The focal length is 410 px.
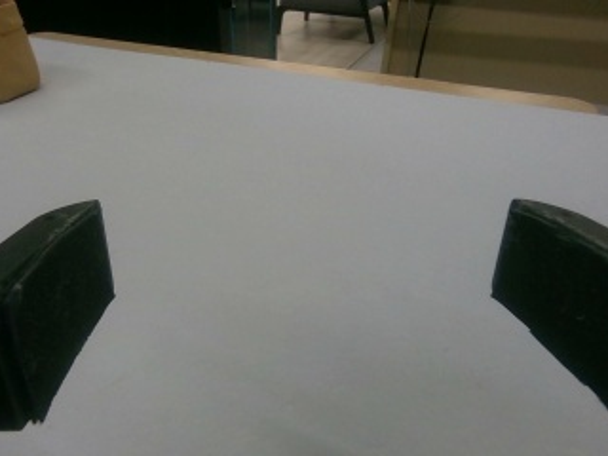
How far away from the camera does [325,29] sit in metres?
3.562

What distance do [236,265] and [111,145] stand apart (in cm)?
17.0

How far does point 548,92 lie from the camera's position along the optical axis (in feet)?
4.722

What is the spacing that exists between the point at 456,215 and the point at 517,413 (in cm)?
11.9

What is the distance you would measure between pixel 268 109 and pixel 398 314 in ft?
0.785

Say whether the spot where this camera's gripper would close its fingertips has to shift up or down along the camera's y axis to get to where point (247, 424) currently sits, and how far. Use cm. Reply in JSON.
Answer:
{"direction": "down", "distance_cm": 5.9}

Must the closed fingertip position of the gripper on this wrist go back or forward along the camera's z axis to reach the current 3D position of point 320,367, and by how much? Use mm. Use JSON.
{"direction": "forward", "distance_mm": 46}

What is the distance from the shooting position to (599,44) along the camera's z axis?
1.316m

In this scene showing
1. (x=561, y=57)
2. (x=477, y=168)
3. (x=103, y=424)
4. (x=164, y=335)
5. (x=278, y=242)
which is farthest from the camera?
(x=561, y=57)

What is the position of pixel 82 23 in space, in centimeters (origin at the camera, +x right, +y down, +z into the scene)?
(-70.4, -65.1, 125.4)

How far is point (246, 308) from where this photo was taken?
181 millimetres

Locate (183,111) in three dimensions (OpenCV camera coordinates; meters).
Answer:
(-0.106, -0.103, 0.355)

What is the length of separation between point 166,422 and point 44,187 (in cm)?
19.0

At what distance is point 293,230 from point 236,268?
0.041 meters

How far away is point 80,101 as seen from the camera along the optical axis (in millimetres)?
368

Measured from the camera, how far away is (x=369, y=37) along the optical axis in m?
3.263

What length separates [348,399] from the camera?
0.487 ft

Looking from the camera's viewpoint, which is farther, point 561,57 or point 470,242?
point 561,57

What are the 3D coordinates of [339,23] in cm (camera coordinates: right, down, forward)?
(31.0, -184.0, 373.8)

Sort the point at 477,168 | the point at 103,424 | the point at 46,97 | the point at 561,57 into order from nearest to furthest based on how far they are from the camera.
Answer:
the point at 103,424 → the point at 477,168 → the point at 46,97 → the point at 561,57

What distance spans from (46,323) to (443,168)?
26.6cm

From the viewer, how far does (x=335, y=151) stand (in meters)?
0.301

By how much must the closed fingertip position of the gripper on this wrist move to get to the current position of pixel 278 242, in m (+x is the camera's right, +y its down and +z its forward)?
(-0.014, -0.001, 0.106)

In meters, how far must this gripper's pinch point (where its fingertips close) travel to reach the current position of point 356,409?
0.067

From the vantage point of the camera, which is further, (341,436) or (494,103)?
(494,103)

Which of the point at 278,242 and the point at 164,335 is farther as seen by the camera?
the point at 278,242

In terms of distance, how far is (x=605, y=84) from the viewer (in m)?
1.372
